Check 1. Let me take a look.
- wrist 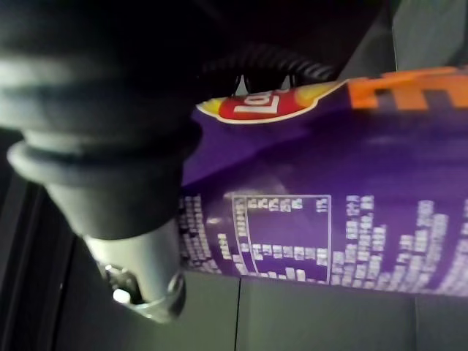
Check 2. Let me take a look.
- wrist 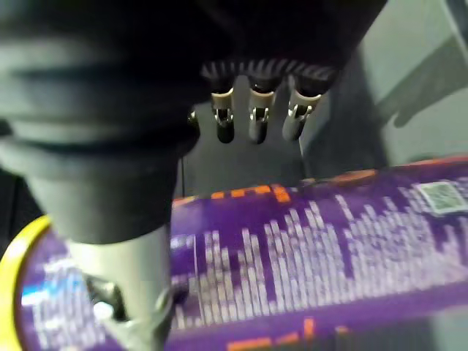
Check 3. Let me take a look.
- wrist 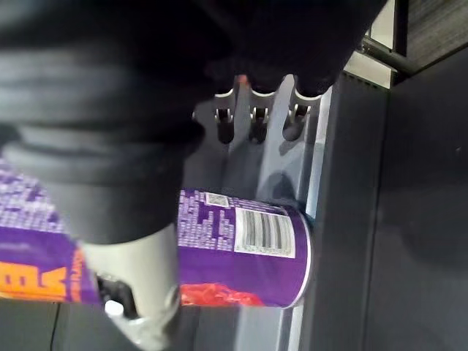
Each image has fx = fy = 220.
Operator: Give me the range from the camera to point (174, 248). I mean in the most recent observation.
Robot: Approximately 8 cm
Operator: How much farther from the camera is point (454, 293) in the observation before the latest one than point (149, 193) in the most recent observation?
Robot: 2 cm
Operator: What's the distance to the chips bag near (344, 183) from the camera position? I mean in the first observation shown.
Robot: Approximately 7 cm
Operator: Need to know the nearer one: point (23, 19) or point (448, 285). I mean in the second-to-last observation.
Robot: Point (23, 19)
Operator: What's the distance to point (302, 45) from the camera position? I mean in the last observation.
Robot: Approximately 7 cm
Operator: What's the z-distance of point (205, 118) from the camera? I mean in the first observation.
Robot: Approximately 8 cm
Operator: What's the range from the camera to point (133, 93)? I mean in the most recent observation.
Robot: Approximately 5 cm
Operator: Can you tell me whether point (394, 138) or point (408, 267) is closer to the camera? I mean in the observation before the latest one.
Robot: Point (408, 267)
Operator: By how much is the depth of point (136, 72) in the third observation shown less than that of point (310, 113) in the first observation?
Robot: 3 cm
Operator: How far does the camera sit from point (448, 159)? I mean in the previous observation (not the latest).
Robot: Approximately 10 cm
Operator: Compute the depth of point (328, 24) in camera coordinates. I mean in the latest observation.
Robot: Approximately 6 cm
